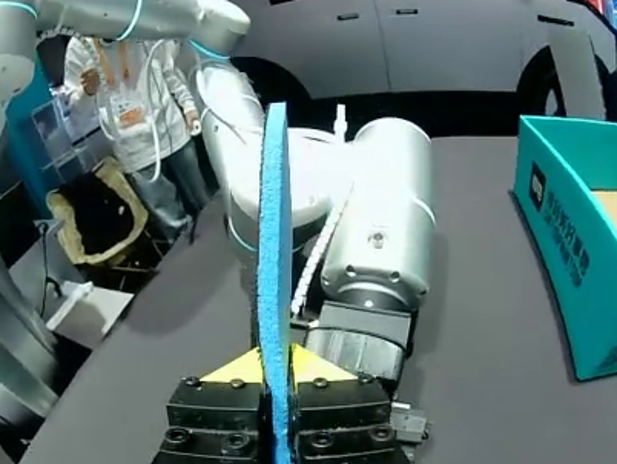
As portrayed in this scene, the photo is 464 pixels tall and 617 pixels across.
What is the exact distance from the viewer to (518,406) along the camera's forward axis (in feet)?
0.764

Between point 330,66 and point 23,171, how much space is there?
2248 millimetres

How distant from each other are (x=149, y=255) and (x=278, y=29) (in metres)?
1.850

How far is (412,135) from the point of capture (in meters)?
0.320

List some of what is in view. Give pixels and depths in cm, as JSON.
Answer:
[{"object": "insole", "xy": [273, 260], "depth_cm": 9.8}]

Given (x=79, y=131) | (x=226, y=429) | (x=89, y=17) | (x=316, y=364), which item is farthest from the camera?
(x=79, y=131)

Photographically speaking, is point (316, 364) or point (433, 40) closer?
point (316, 364)

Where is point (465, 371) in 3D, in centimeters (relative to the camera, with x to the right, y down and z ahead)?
(16.4, 14.1, 28.4)

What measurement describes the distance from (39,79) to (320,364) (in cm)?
235.7

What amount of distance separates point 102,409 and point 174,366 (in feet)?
0.386

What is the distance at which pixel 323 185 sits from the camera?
303 millimetres

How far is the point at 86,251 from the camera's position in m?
1.585

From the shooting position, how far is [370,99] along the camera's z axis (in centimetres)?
231.4

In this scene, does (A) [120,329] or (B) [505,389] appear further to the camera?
(A) [120,329]

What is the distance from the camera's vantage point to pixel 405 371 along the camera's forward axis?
0.303 metres

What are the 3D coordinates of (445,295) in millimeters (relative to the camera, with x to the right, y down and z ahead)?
(170, 78, 371)

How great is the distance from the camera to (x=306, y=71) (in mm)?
2277

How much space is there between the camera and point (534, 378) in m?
0.249
